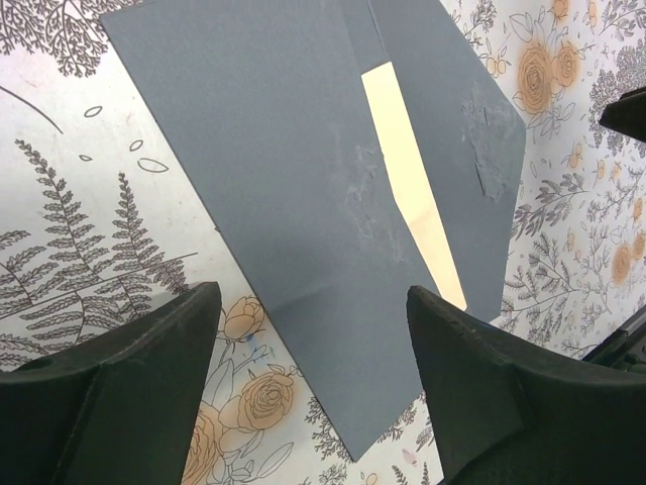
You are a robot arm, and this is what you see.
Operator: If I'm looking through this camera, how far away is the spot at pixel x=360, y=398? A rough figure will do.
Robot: 0.20 metres
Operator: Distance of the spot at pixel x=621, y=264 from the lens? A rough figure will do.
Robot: 0.37 metres
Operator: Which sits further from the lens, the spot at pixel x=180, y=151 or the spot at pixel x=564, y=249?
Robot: the spot at pixel x=564, y=249
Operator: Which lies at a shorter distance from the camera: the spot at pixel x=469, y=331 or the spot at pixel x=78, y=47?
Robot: the spot at pixel x=469, y=331
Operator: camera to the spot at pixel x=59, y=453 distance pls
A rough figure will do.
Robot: 0.06 metres
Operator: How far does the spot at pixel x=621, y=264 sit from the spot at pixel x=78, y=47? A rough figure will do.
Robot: 0.44 metres
